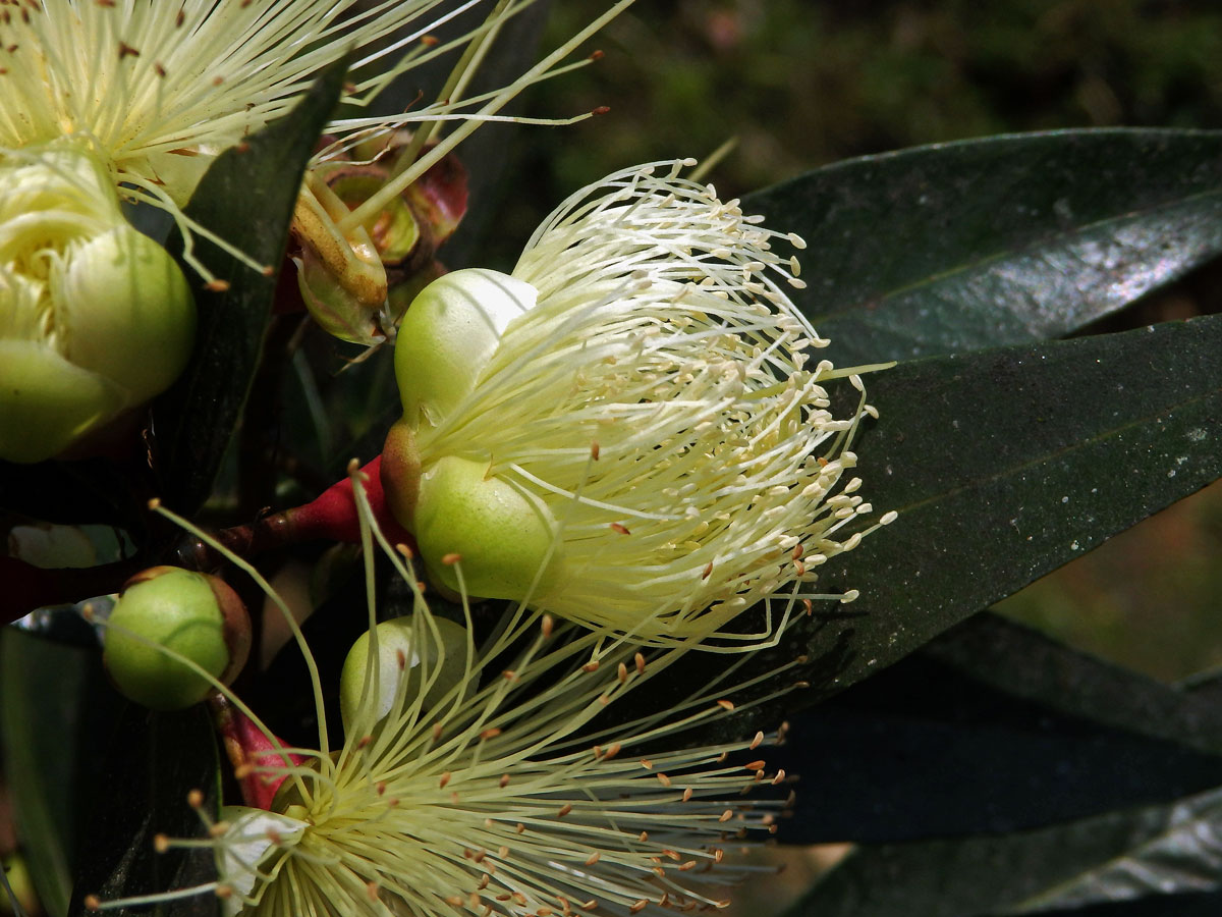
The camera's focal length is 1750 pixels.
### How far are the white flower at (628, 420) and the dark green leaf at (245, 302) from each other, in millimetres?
The white flower at (628, 420) and the dark green leaf at (245, 302) are 28 millimeters apart.

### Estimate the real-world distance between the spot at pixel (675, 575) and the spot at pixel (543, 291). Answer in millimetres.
distance from the spot at pixel (675, 575) to the spot at pixel (543, 291) is roughly 23 millimeters

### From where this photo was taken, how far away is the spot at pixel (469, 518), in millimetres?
The photo places the spot at pixel (469, 518) at a depth of 121 millimeters.

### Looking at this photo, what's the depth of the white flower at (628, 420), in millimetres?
Seen from the camera, the white flower at (628, 420) lies at a depth of 124 millimeters.

